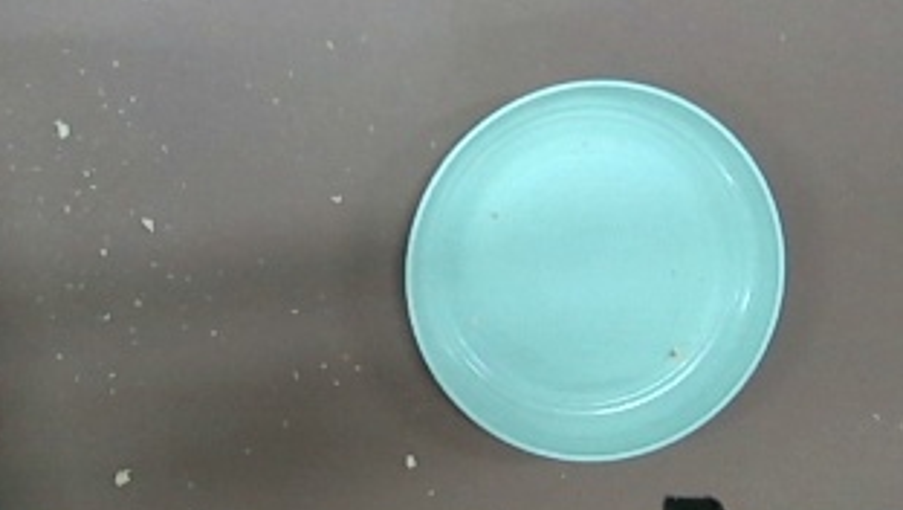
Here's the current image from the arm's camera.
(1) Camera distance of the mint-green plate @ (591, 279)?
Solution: That's 23 inches.
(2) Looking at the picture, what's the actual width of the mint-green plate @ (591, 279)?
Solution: Close to 8 inches.
